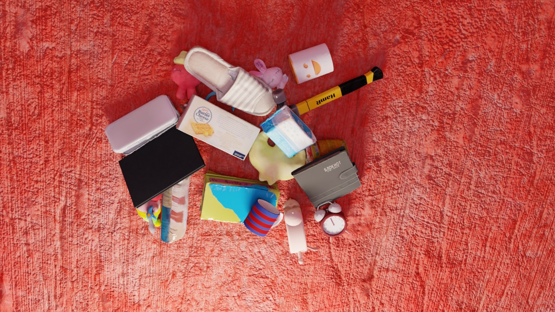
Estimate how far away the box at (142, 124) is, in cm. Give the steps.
Edges: (110, 144), (174, 106)
Physical size ≈ 20.8 cm
Apparent size = √((174 - 110)² + (144 - 106)²) = 74 px
Focal length ≈ 400 px
Depth = focal length · physical size / apparent size = 400 · 20.8 / 74 = 112.4 cm
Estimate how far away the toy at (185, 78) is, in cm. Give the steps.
Edges: (178, 54), (190, 97)
Physical size ≈ 12.3 cm
Apparent size = √((190 - 178)² + (97 - 54)²) = 45 px
Depth = focal length · physical size / apparent size = 400 · 12.3 / 45 = 109.3 cm
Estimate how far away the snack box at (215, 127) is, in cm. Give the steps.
Edges: (184, 111), (252, 146)
Physical size ≈ 21.1 cm
Apparent size = √((252 - 184)² + (146 - 111)²) = 76 px
Depth = focal length · physical size / apparent size = 400 · 21.1 / 76 = 111.1 cm
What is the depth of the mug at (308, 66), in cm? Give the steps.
Edges: (292, 70), (331, 55)
Physical size ≈ 11.2 cm
Apparent size = √((331 - 292)² + (70 - 55)²) = 42 px
Depth = focal length · physical size / apparent size = 400 · 11.2 / 42 = 106.7 cm
